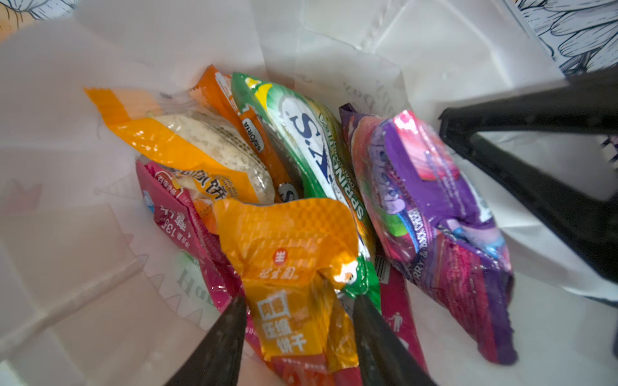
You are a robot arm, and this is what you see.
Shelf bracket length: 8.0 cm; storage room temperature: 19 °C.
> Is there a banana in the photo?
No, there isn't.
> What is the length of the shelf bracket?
8.0 cm
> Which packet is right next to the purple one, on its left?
The green packet is next to the purple one, on its left.
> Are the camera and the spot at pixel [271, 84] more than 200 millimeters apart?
nope
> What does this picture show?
Several colourful, shiny snack-style packets lie inside a white container or bag, with dark gripper parts at the edges of the view.
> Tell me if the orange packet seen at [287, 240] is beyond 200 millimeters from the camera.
nope
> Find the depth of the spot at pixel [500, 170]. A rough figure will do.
95 millimeters
